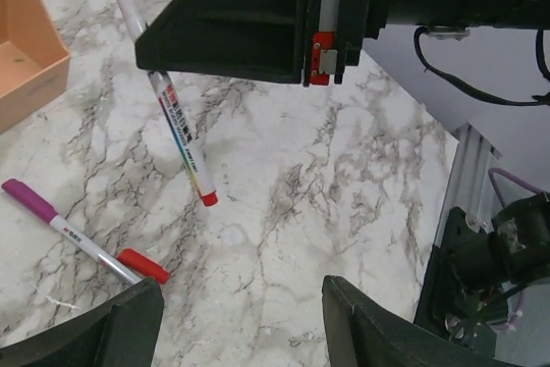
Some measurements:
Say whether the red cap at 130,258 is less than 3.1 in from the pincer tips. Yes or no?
No.

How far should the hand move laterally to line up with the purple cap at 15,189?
Best guess: 6.7 in to the left.

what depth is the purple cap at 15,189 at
The purple cap at 15,189 sits about 11.4 in away.

